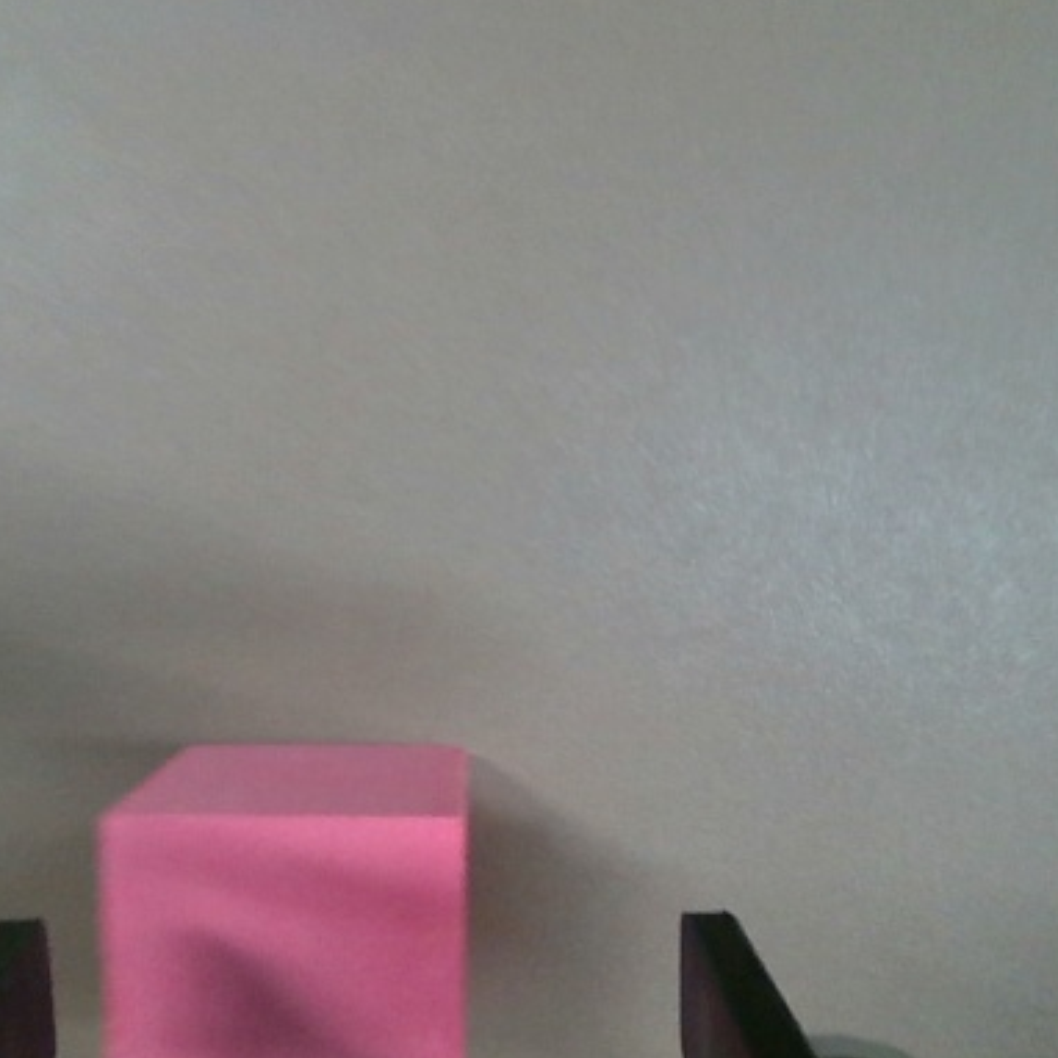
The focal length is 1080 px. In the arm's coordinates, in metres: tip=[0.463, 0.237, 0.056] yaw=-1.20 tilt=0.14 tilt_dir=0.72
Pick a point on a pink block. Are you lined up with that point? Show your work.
Pink block: at (281, 882)
Going straight down, the gripper lands at: (369, 925)
Gap right in the picture ≈ -0.013 m
Gap up in the picture ≈ 0.007 m
Picture right, in the arm's axes = (cos(yaw), sin(yaw)) = (cos(-1.20), sin(-1.20)) = (0.362, -0.932)
Picture up, in the arm's axes = (-sin(yaw), cos(yaw)) = (0.932, 0.362)
Move = gap right × picture right + gap up × picture up = -0.013 × (0.362, -0.932) + 0.007 × (0.932, 0.362) = (0.002, 0.015) m
Goal = tip + move = (0.463, 0.237) + (0.002, 0.015) = (0.465, 0.252) m
Distance to move = √(0.002² + 0.015²) = 0.015 m
Lined up (within 0.02 m)? 0.015 < 0.02, so yes
